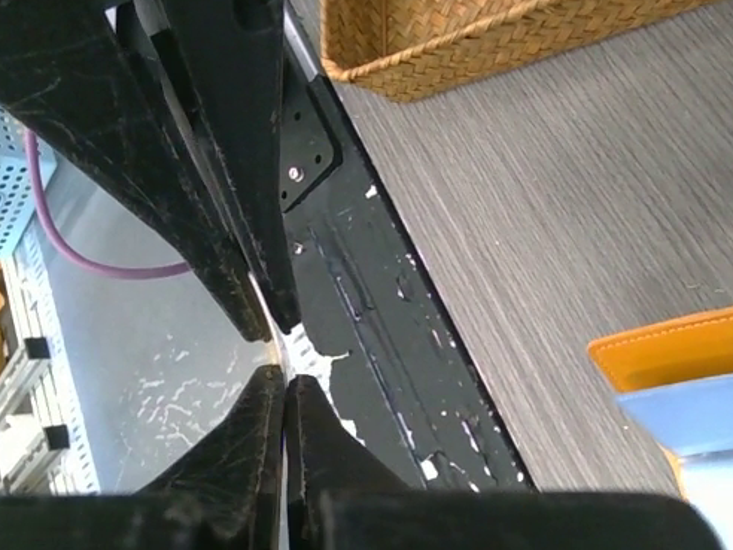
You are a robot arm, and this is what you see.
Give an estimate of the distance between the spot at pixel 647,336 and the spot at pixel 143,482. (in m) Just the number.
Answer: 0.505
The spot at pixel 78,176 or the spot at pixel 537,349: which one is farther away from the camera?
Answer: spot at pixel 78,176
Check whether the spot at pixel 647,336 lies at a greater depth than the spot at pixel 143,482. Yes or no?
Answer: No.
